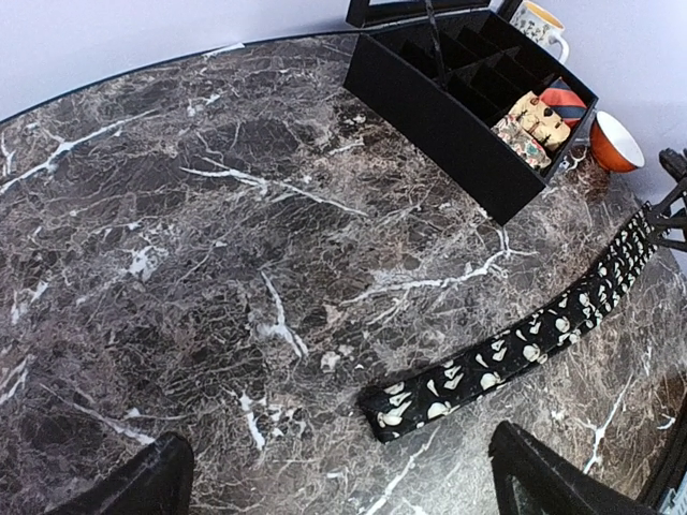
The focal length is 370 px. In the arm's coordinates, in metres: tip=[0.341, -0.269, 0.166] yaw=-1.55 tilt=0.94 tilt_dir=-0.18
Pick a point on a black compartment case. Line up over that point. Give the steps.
Black compartment case: at (440, 124)
Spot straight below the gripper: (283, 446)
Offset right in the image ~ 0.134 m
Offset up in the image ~ 0.283 m
Image right, in the arm's axes = (cos(yaw), sin(yaw)) = (cos(-1.55), sin(-1.55)) = (0.021, -1.000)
Image up, in the arm's axes = (-sin(yaw), cos(yaw)) = (1.000, 0.021)
Move = offset right * image right + offset up * image up = 0.134 * (0.021, -1.000) + 0.283 * (1.000, 0.021) = (0.286, -0.128) m
New position = tip + move = (0.341, -0.269) + (0.286, -0.128) = (0.627, -0.397) m
Distance to move = sqrt(0.286**2 + (-0.128)**2) = 0.313 m
Already lined up (within 0.02 m)? 0.313 >= 0.02, so no
